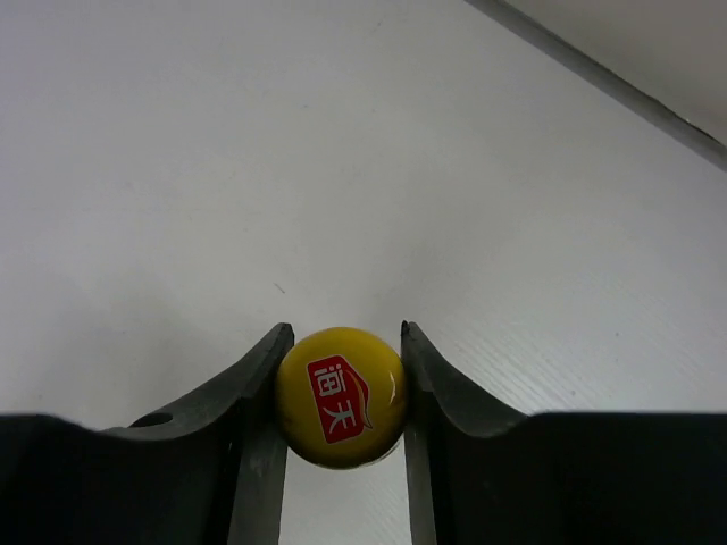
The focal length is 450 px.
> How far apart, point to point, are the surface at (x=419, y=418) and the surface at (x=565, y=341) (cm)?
About 22.9cm.
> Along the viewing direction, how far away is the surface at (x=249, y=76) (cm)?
About 36.4cm.
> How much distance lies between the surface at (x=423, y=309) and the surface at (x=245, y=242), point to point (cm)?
About 13.5cm.
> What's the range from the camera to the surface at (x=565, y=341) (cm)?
About 28.6cm.
